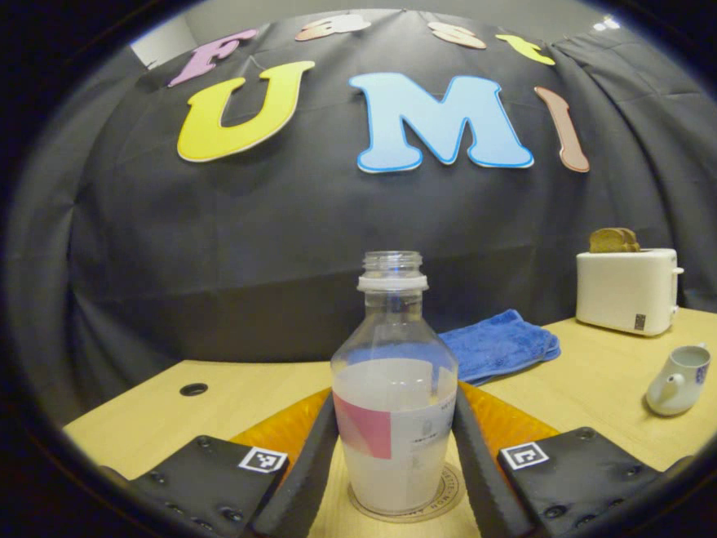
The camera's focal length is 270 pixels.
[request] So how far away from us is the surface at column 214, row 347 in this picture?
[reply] Roughly 49.7 centimeters from the viewpoint.
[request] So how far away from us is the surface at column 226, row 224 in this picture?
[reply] Roughly 48.0 centimeters from the viewpoint.
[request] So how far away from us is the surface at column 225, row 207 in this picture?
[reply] Roughly 47.9 centimeters from the viewpoint.
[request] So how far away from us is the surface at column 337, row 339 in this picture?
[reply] Roughly 49.2 centimeters from the viewpoint.
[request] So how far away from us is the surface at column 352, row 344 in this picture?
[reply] Roughly 11.5 centimeters from the viewpoint.
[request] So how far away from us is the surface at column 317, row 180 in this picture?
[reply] Roughly 47.8 centimeters from the viewpoint.
